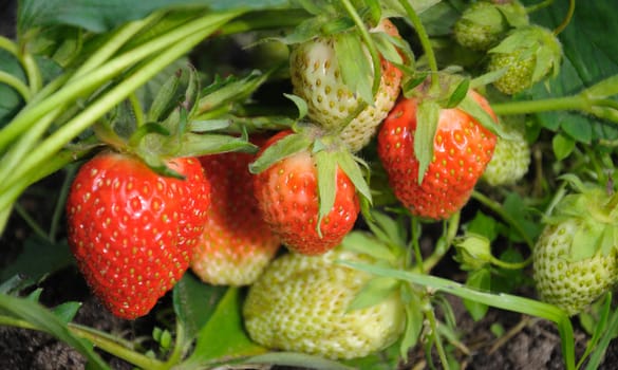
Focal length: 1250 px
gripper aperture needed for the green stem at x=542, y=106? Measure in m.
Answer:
I'd say 0.003m.
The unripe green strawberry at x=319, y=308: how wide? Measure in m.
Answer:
Somewhere near 0.028m.
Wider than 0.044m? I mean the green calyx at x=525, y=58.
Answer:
No.
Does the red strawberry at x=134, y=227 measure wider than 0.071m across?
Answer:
No.
